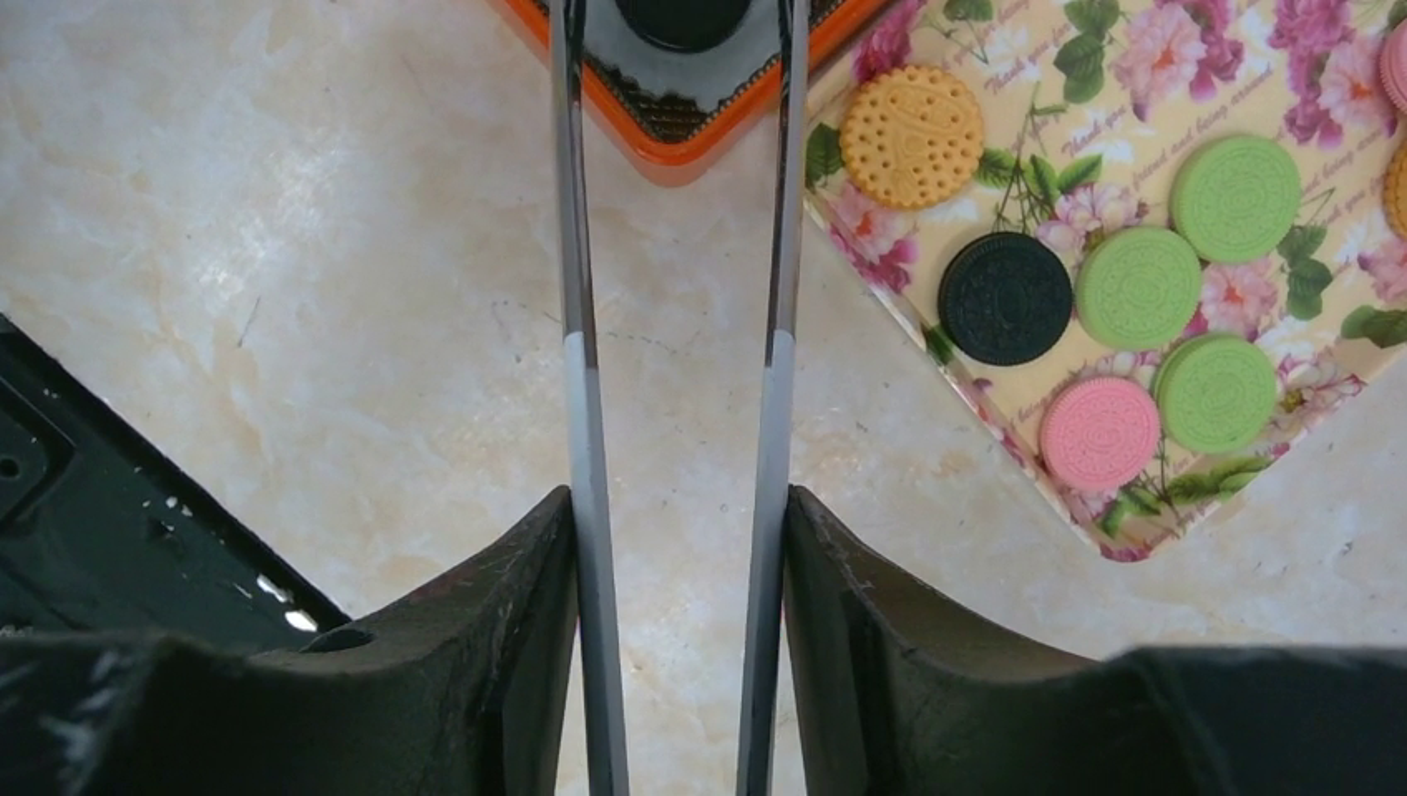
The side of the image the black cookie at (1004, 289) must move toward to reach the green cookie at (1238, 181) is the right.
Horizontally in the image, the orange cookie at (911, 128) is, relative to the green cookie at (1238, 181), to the left.
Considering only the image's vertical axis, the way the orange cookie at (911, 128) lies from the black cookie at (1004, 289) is up.
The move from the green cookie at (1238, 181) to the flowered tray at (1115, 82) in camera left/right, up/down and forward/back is 1.7 inches left, 1.4 inches up and 0.0 inches forward.
